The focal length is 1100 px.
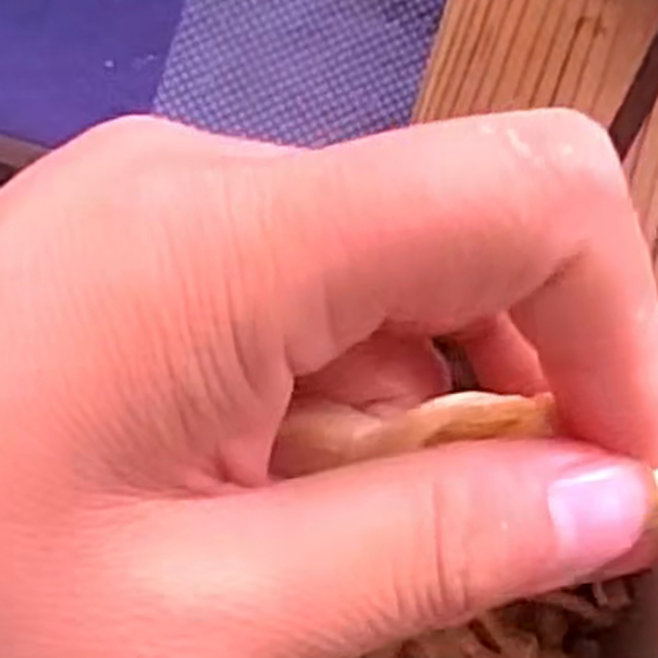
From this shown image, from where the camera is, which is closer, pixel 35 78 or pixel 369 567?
pixel 369 567

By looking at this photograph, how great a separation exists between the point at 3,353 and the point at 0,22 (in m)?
0.20

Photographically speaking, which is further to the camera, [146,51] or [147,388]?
[146,51]

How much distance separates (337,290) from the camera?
11.3 cm

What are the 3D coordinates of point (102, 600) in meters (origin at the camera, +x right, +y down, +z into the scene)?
(-0.024, 0.028, 0.113)

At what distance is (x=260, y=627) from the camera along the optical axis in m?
0.12

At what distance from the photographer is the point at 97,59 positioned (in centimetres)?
28.5

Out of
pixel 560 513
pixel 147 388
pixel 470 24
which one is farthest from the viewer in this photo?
pixel 470 24

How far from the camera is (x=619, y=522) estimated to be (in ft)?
0.45

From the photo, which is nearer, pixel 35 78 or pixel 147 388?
pixel 147 388

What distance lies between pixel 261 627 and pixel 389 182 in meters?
0.05

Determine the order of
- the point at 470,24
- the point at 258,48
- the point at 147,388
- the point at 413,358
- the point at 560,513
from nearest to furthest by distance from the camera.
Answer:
the point at 147,388 < the point at 560,513 < the point at 413,358 < the point at 470,24 < the point at 258,48

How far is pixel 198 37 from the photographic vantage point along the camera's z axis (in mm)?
289

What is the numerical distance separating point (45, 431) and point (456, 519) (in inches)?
1.86

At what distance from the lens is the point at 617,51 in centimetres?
26.4

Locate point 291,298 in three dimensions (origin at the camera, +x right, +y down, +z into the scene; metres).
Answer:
(-0.004, -0.003, 0.112)

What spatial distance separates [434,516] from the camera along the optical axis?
12.5 cm

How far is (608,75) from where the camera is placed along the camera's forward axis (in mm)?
264

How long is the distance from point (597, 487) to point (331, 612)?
1.48 inches

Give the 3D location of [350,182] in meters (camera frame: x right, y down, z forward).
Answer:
(0.002, -0.015, 0.113)

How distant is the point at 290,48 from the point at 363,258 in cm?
19.3

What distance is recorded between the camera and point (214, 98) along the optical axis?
0.948 feet
